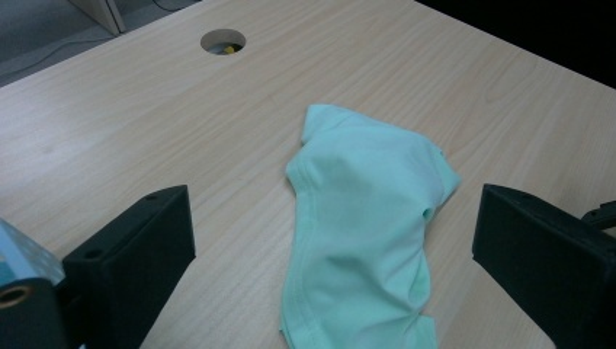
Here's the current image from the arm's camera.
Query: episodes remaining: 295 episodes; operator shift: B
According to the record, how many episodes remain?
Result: 295 episodes
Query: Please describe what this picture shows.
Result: The picture shows a crumpled pale turquoise cloth on a light wood-grain surface with a round opening, with black gripper jaws on either side.
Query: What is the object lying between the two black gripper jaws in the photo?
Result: It is a pale turquoise piece of cloth.
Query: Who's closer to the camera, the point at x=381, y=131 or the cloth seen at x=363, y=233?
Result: The cloth seen at x=363, y=233 is the nearer one.
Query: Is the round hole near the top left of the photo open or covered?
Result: The round hole is open.
